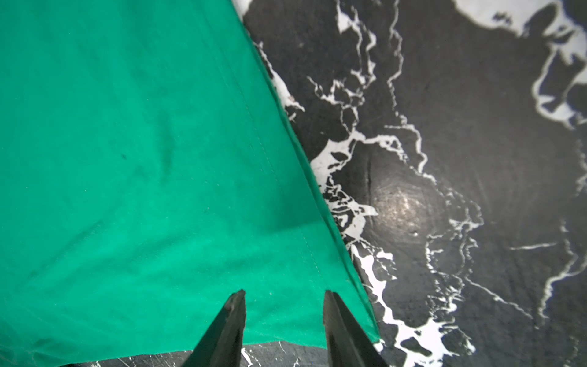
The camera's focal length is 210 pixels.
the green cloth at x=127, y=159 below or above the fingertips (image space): Above.
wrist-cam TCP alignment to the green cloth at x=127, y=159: Left 0.104 m, then up 0.043 m.
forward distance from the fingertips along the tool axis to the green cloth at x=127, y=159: 0.063 m.
